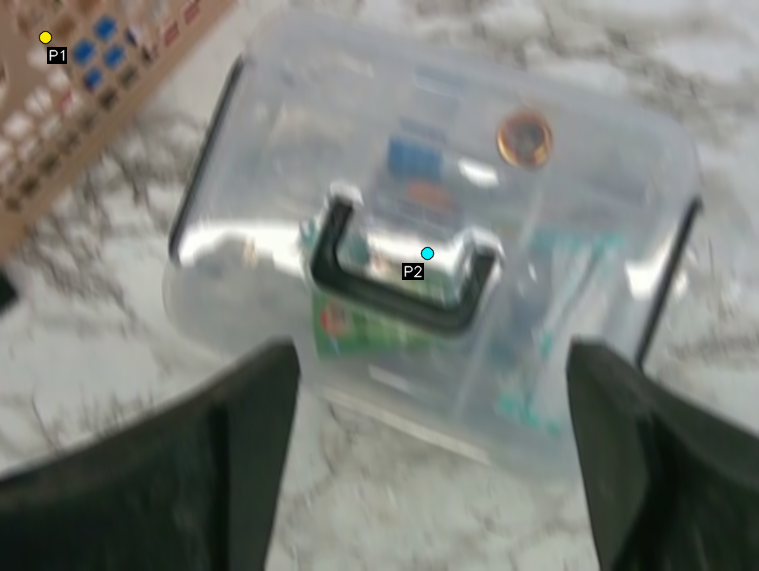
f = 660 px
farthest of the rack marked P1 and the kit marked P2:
The rack.
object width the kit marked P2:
0.22 m.
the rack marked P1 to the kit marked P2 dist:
0.27 m.
